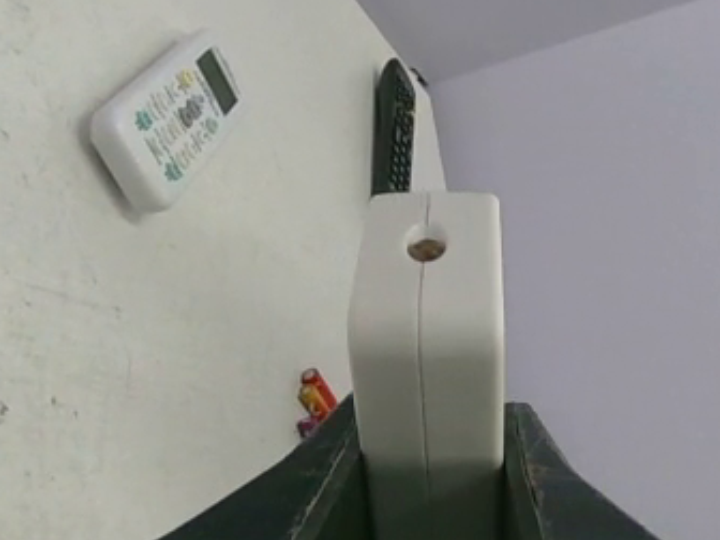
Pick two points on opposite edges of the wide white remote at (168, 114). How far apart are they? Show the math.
True size ≈ 4.9 cm
Edge pixels: (136, 77), (207, 160)
Size in pixels = √((207 − 136)² + (160 − 77)²) = 109 px
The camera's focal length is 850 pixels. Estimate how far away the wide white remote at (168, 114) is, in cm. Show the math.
Depth = focal length × true size ÷ size in pixels = 850 × 4.9 ÷ 109 = 38.2 cm
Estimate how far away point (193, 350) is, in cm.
39.8
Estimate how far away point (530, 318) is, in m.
0.919
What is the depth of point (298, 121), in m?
0.586
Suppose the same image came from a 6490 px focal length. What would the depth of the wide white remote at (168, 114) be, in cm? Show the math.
Depth = focal length × true size ÷ size in pixels = 6490 × 4.9 ÷ 109 = 291.8 cm
